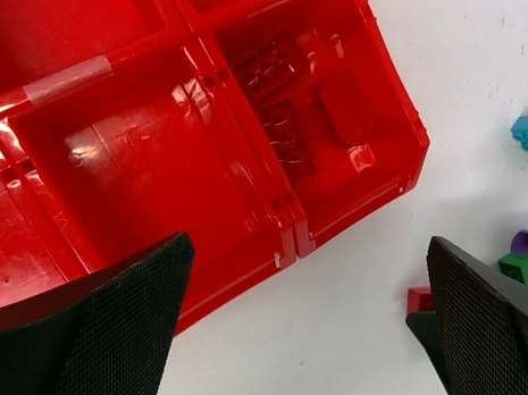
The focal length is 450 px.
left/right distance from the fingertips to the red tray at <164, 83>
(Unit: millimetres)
left by 113mm
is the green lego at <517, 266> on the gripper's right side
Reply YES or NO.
YES
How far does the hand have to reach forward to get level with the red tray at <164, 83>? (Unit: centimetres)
~17.9cm
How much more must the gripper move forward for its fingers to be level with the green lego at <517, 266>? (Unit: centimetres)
~14.0cm
